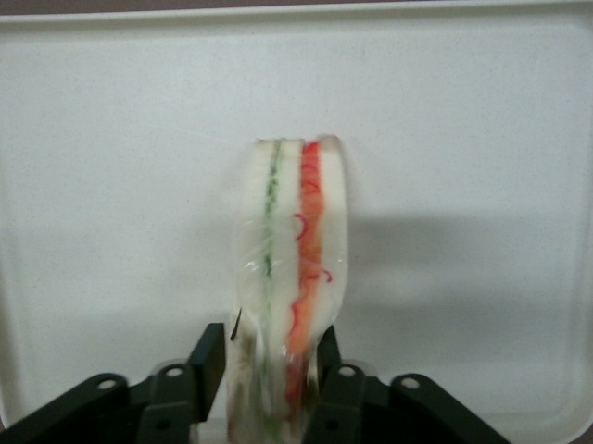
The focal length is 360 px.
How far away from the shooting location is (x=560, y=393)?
0.23 metres

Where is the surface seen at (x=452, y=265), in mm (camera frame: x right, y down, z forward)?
(93, 24, 218)

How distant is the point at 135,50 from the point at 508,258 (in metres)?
0.25

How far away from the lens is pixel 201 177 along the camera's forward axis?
212 millimetres

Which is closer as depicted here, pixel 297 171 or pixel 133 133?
pixel 297 171

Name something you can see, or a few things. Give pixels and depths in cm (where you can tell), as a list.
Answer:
- tray [112,139]: 20.8 cm
- clear-wrapped sandwich [292,250]

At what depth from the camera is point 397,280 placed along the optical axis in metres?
0.22

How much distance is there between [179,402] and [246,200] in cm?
9.6

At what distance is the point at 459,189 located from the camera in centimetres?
21.1

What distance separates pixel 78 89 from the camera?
203mm

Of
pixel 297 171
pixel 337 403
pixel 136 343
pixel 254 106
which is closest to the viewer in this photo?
pixel 337 403

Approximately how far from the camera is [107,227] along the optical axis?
21.8cm

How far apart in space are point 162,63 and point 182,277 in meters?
0.12

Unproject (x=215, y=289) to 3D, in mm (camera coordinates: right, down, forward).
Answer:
(-52, 39, 224)

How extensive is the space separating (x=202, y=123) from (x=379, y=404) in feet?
0.56

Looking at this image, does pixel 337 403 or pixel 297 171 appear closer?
pixel 337 403

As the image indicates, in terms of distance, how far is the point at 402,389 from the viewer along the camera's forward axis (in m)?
0.10

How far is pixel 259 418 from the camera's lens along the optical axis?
0.14 m
